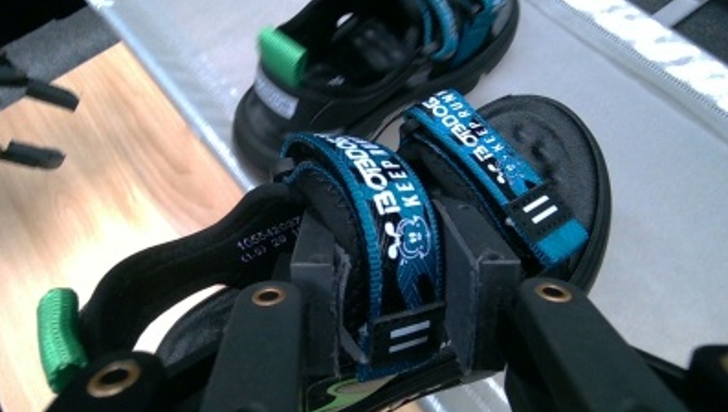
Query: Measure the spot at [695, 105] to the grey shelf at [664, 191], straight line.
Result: approx 6.3 centimeters
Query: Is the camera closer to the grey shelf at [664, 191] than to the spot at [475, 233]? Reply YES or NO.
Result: NO
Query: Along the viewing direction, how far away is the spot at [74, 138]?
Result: Looks like 45.4 centimeters.
